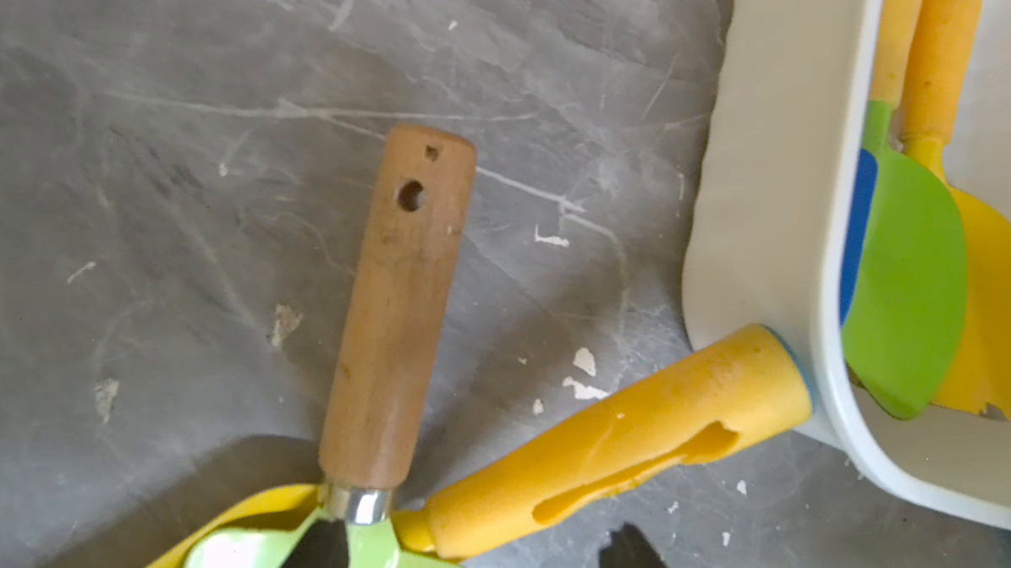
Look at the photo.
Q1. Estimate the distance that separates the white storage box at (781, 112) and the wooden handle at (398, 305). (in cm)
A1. 12.6

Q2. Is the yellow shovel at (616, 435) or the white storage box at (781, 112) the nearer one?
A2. yellow shovel

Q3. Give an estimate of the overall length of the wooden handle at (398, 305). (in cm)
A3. 8.1

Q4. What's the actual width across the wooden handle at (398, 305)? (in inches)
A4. 0.9

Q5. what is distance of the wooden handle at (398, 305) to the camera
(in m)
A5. 0.129

